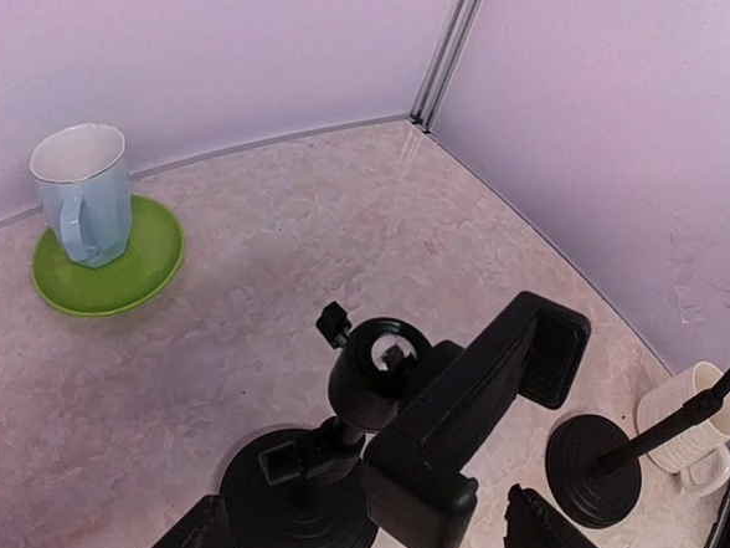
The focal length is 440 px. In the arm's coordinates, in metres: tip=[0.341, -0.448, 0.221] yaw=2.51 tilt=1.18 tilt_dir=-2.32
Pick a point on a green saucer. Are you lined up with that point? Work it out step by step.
Green saucer: pixel (80, 291)
Where the gripper would land, going straight down: (369, 515)
Offset right in the picture ≈ -0.204 m
Offset up in the picture ≈ 0.199 m
Picture right, in the arm's axes = (cos(yaw), sin(yaw)) = (cos(2.51), sin(2.51)) = (-0.807, 0.590)
Picture up, in the arm's axes = (-sin(yaw), cos(yaw)) = (-0.590, -0.807)
Move = offset right × picture right + offset up × picture up = -0.204 × (-0.807, 0.590) + 0.199 × (-0.590, -0.807) = (0.047, -0.281) m
New position = tip + move = (0.341, -0.448) + (0.047, -0.281) = (0.388, -0.729) m
Length of the move = √(0.047² + (-0.281)²) = 0.285 m
Lined up (within 0.02 m)? 0.285 ≥ 0.02, so no
